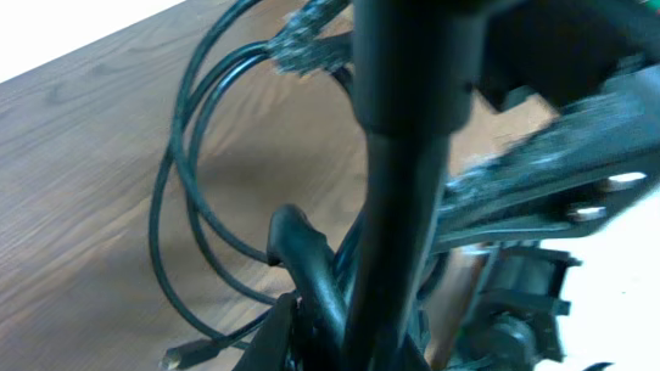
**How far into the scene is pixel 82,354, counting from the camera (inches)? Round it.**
15in

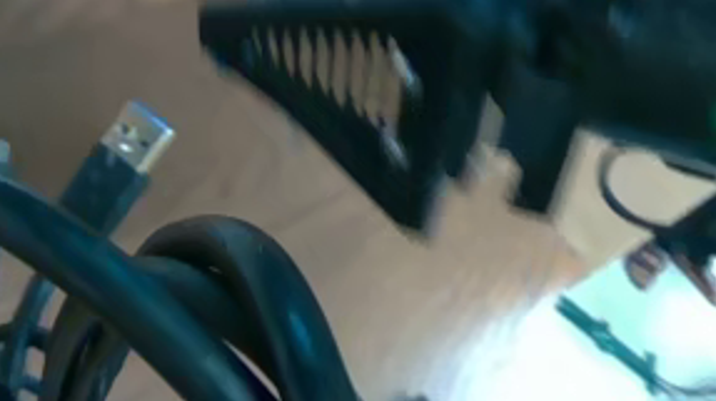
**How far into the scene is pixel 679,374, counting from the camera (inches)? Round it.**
105in

